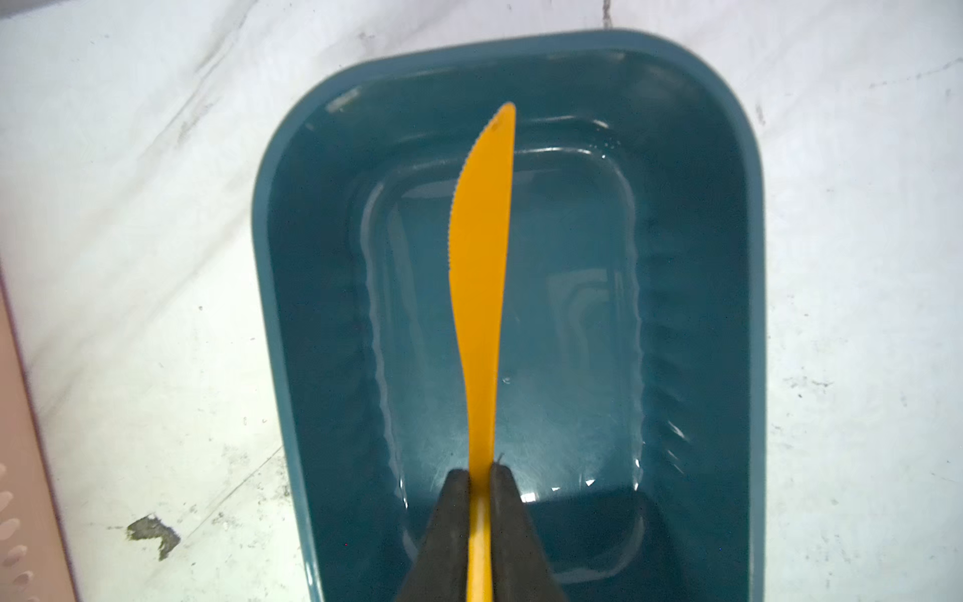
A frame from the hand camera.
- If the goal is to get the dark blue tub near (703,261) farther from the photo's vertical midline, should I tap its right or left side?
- Left.
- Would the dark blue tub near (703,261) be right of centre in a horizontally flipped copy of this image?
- No.
